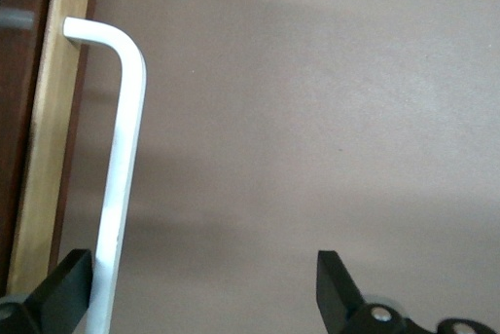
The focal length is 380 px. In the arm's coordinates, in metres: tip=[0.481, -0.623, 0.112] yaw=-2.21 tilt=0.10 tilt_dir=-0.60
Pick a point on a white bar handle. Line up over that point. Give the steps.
White bar handle: pixel (89, 31)
Spot straight below the gripper: (217, 212)
Offset right in the picture ≈ -0.040 m
Offset up in the picture ≈ 0.099 m
Picture right, in the arm's axes = (cos(yaw), sin(yaw)) = (cos(-2.21), sin(-2.21)) = (-0.597, -0.803)
Picture up, in the arm's axes = (-sin(yaw), cos(yaw)) = (0.803, -0.597)
Move = offset right × picture right + offset up × picture up = -0.040 × (-0.597, -0.803) + 0.099 × (0.803, -0.597) = (0.103, -0.027) m
New position = tip + move = (0.481, -0.623) + (0.103, -0.027) = (0.584, -0.650) m
Length of the move = √(0.103² + (-0.027)²) = 0.106 m
Lined up before moving (within 0.02 m)? 0.106 ≥ 0.02, so no
